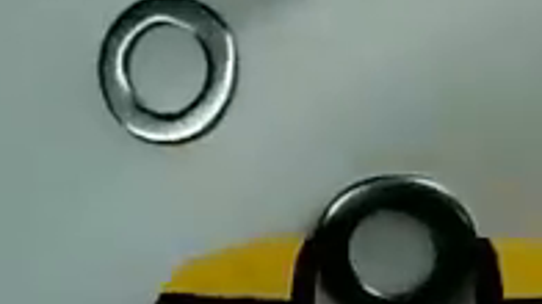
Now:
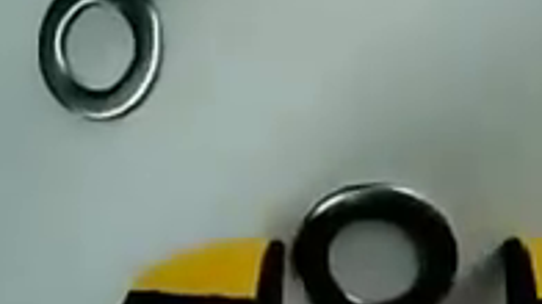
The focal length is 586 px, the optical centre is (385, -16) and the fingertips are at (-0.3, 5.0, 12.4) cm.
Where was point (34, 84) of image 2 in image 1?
[90, 98]
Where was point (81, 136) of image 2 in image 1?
[141, 157]
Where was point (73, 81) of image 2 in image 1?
[136, 101]
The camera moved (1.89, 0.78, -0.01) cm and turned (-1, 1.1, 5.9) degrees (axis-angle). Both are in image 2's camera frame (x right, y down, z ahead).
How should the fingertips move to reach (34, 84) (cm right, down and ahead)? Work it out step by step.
Same point in image 1: (90, 98)
Lens distortion: too large to triangulate
Depth ≈ 13.5 cm
Right of the camera ≈ -9.4 cm
Down from the camera ≈ 2.7 cm
From the fingertips = (right, down, depth) − fingertips = (-9.4, 2.7, 13.5) − (-0.3, 5.0, 12.4) = (-9.1, -2.3, 1.1) cm
Would closing now pinch that exact spot? no
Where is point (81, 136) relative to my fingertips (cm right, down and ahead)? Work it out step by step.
Same point in image 1: (141, 157)
Lens distortion: too large to triangulate
Depth ≈ 13.3 cm
Right of the camera ≈ -7.8 cm
Down from the camera ≈ 3.9 cm
From the fingertips = (right, down, depth) − fingertips = (-7.8, 3.9, 13.3) − (-0.3, 5.0, 12.4) = (-7.5, -1.1, 0.9) cm
Would closing now pinch that exact spot? no
